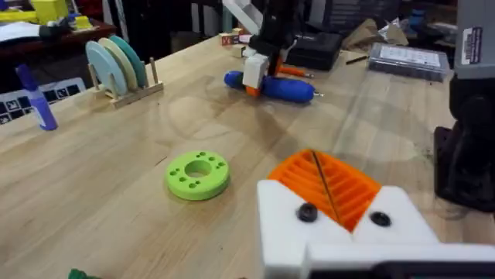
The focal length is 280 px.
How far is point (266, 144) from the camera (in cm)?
48.5
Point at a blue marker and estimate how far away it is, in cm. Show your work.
Position in the image: (42, 111)
Edge pixels: (21, 64), (50, 129)
Size in pixels = sqrt((50 - 21)**2 + (129 - 64)**2) = 71 px
Physical size ~ 11.4 cm
Distance = focal length * physical size / size in pixels = 280 * 11.4 / 71 = 45.0 cm
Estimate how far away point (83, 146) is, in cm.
46.9
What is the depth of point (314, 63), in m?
0.77
